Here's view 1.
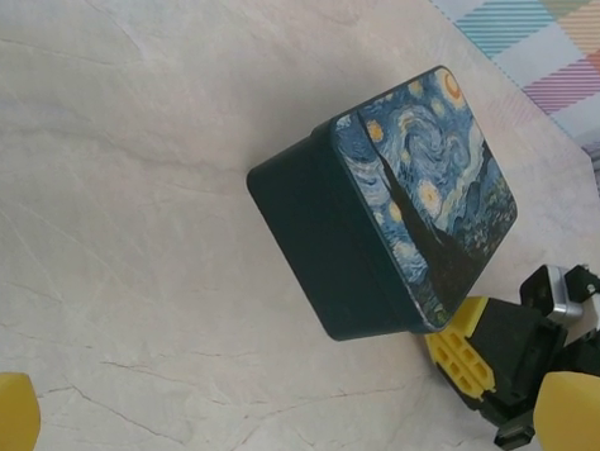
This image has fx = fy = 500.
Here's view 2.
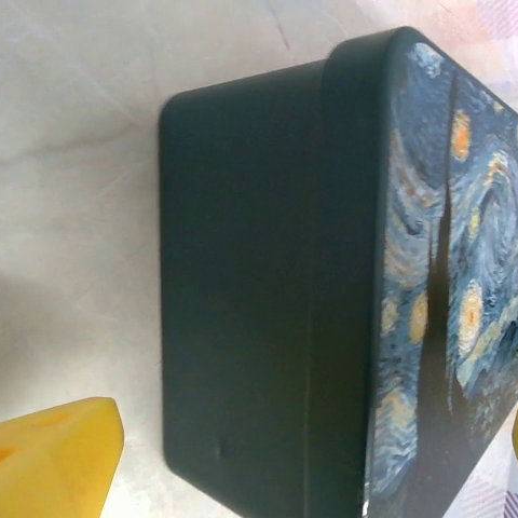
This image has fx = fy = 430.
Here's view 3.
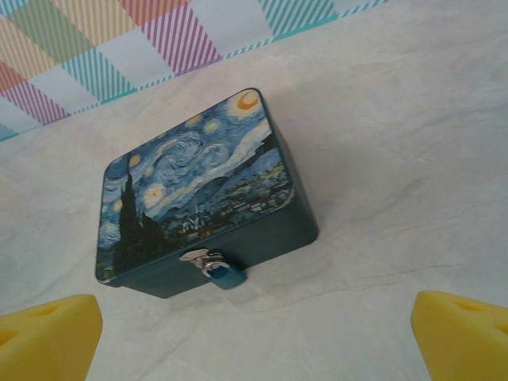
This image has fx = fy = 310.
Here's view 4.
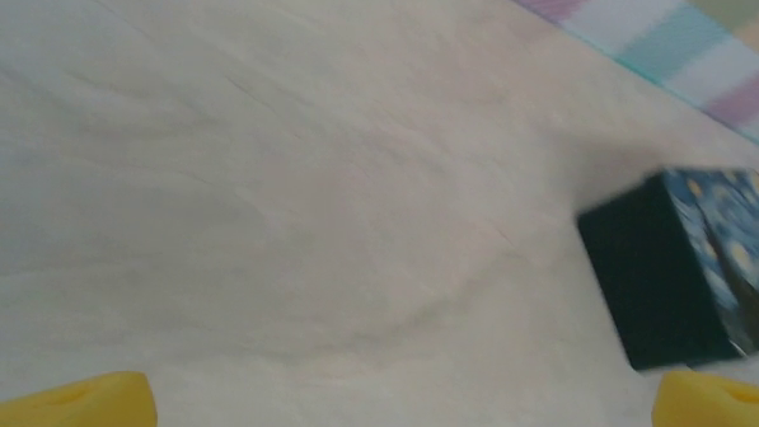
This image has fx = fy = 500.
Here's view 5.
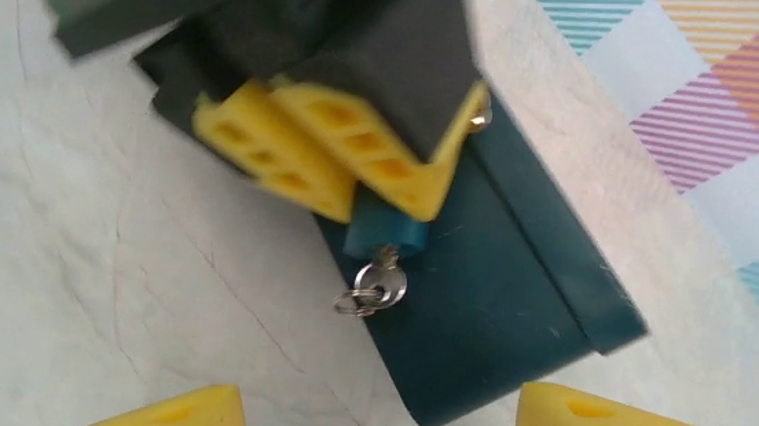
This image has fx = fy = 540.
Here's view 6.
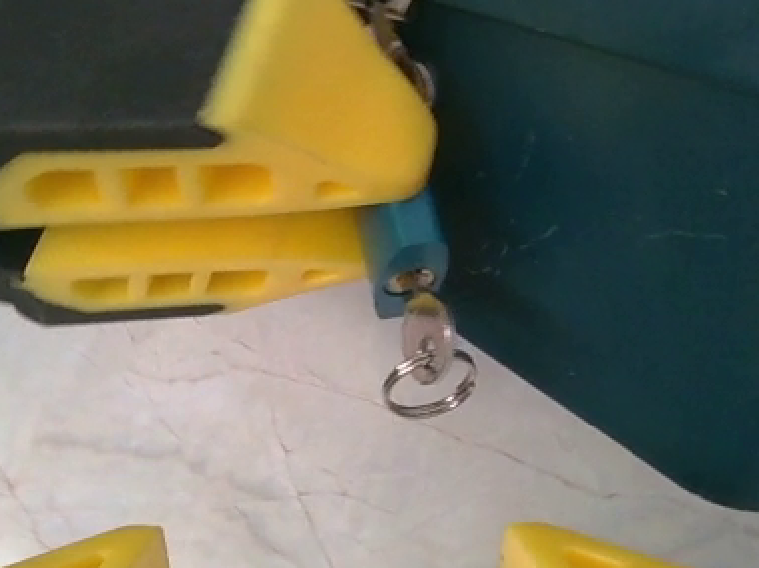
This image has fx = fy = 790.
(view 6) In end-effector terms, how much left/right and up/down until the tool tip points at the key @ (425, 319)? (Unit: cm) 1.5 cm to the right, 1.1 cm up
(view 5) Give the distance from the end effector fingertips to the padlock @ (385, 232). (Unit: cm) ~7.0 cm
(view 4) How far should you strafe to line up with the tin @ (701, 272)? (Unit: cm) 18.5 cm to the right
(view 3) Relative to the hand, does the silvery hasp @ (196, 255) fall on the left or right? Left
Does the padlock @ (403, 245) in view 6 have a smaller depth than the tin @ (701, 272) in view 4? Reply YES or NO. YES
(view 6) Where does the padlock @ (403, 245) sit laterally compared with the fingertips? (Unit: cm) 1.1 cm to the right
